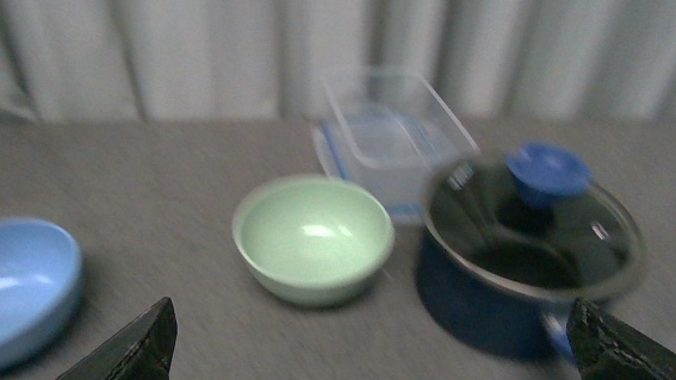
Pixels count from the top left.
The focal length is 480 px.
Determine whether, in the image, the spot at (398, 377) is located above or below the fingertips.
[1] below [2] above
1
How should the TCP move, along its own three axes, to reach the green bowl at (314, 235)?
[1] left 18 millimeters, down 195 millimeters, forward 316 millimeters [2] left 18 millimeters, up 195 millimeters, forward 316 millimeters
1
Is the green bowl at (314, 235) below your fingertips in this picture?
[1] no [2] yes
1
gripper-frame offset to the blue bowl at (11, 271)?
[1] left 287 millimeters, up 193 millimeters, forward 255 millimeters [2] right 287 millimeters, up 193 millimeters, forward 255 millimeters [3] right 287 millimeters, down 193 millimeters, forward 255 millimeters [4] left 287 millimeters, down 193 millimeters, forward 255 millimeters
4
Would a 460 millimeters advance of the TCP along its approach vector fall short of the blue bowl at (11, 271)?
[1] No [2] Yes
1
